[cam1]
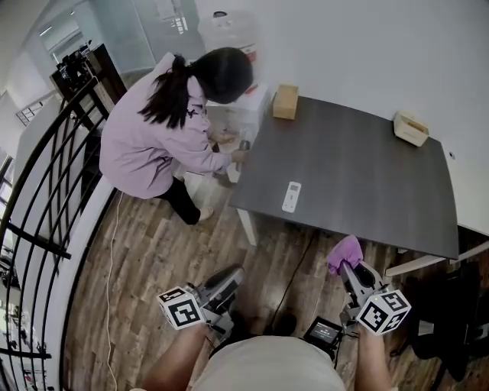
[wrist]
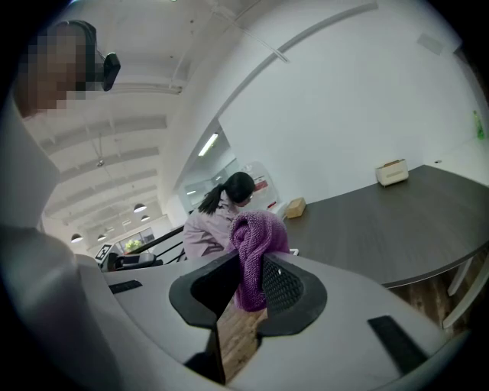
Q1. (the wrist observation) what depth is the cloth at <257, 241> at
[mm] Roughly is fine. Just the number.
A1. 94

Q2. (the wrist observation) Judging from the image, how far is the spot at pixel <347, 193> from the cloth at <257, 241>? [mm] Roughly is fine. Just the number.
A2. 955

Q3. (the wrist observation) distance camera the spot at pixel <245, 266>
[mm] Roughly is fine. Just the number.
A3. 93

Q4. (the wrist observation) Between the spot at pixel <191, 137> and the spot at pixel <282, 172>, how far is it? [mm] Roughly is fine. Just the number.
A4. 1643

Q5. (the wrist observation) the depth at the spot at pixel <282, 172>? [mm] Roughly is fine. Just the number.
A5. 1012

